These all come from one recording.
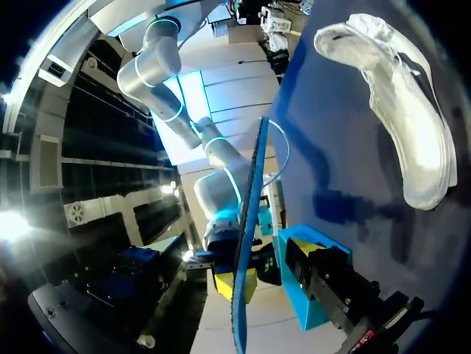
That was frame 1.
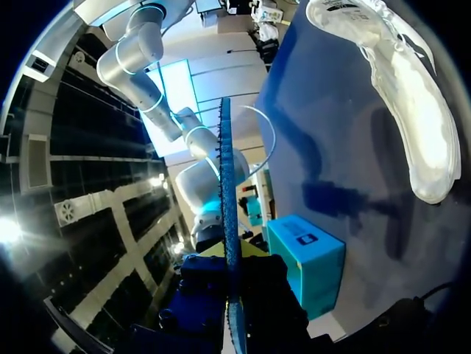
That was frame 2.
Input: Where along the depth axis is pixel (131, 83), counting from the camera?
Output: Approximately 29 centimeters.
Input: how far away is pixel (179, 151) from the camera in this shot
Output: Roughly 183 centimeters.
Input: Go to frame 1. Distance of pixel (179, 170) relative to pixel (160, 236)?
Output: roughly 324 centimeters
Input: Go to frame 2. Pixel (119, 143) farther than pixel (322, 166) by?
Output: Pixel (119, 143) is 310 centimeters farther back.
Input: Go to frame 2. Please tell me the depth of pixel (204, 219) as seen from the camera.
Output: It's about 30 centimeters away.
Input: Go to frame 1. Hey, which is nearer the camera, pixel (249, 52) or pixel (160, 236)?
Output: Pretty sure it's pixel (249, 52).
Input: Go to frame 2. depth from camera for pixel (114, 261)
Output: The depth is 258 centimeters.
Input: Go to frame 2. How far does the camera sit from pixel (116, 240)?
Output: 289 centimeters or so.
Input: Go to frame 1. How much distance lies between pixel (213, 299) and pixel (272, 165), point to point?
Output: That's roughly 236 centimeters.
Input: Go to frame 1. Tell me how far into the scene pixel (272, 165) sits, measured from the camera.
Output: I'd estimate 228 centimeters.
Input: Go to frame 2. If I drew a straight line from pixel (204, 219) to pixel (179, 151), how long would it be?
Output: Around 171 centimeters.
